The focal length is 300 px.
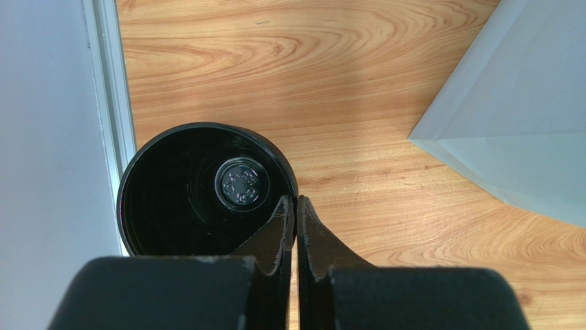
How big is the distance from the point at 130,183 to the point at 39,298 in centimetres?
17.4

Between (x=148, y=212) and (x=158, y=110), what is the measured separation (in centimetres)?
14.3

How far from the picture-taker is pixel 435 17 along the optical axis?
0.26m

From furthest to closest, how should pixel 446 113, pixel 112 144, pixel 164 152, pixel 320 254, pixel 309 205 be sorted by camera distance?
pixel 112 144, pixel 446 113, pixel 164 152, pixel 309 205, pixel 320 254

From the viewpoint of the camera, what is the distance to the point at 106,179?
12.64 inches

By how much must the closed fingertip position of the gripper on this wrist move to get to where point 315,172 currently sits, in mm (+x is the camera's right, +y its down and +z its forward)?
(17, -14, 123)

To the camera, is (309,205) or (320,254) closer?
(320,254)

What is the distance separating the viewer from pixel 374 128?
268mm

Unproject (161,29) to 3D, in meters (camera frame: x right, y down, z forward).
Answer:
(-0.122, -0.124, 0.263)

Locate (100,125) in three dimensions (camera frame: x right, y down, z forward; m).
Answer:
(-0.215, -0.046, 0.321)

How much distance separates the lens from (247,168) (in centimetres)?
20.6

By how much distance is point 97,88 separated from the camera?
31.6cm

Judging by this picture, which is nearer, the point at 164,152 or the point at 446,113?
the point at 164,152

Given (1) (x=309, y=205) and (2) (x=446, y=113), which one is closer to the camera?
(1) (x=309, y=205)

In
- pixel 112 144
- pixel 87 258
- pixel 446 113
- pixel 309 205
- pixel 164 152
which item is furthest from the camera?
pixel 112 144

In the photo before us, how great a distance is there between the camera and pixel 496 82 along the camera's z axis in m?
0.17

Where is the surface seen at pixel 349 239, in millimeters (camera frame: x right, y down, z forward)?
(48, 67, 277)

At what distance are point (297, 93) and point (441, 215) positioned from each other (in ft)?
0.57

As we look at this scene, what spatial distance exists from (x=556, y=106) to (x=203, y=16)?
26.0 centimetres

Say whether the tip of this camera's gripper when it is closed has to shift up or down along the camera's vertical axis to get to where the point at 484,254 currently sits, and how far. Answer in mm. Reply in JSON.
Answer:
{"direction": "down", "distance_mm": 63}

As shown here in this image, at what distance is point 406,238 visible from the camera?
0.906 feet

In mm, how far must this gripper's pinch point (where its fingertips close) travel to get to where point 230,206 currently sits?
72

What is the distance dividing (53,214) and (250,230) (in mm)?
183

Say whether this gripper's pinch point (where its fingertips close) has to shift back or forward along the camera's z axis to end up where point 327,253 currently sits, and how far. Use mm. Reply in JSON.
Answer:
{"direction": "back", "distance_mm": 70}

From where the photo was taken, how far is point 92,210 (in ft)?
0.97

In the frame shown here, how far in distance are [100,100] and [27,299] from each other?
0.20m

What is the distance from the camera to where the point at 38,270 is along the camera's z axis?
23.1cm
